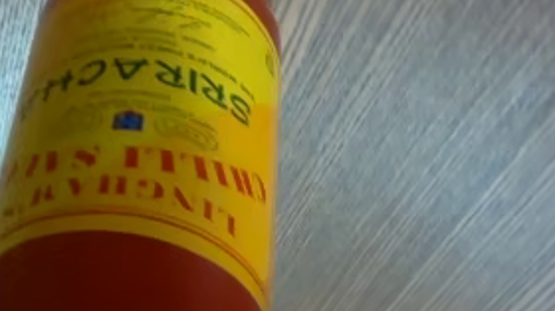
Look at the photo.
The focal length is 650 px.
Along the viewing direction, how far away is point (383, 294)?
About 283 millimeters.
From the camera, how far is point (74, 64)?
It's roughly 111 millimeters from the lens.
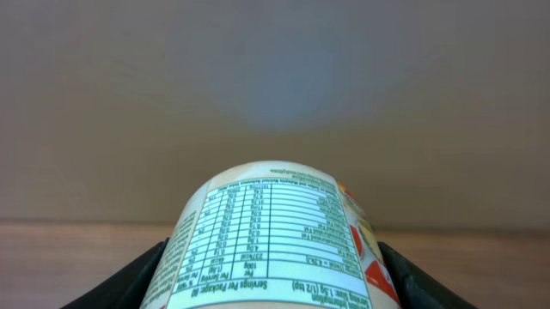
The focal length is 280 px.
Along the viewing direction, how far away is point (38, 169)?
About 265 millimeters.
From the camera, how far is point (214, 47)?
It's roughly 170 millimeters from the lens.
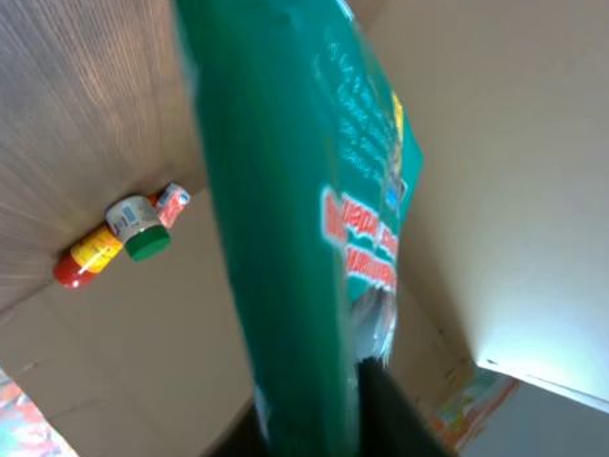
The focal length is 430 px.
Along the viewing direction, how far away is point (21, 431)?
About 2123 millimeters.
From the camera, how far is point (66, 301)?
It's roughly 895 millimeters from the lens.
